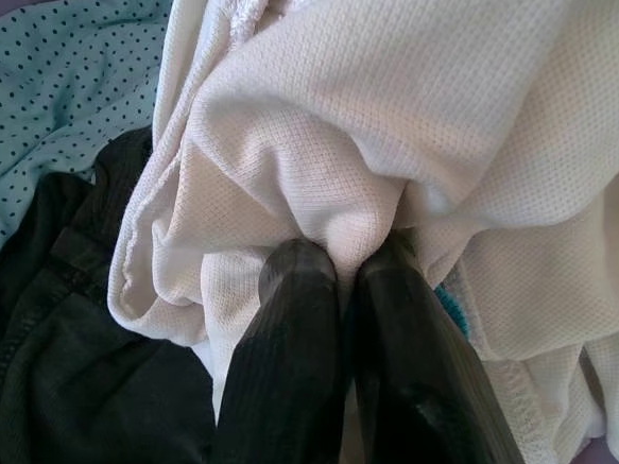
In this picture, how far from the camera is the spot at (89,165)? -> Looks like 12.0 inches.
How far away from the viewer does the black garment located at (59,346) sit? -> Somewhere near 8.5 inches.
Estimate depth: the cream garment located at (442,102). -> Looks like 2.4 inches.
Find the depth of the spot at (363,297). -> Estimated at 2.9 inches.
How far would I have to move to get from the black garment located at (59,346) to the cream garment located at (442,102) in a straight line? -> Straight line: 8.9 inches.
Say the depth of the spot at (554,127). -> Estimated at 2.5 inches.
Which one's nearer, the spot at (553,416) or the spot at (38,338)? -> The spot at (553,416), I think.
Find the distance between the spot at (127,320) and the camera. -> The spot at (127,320) sits about 4.8 inches away.
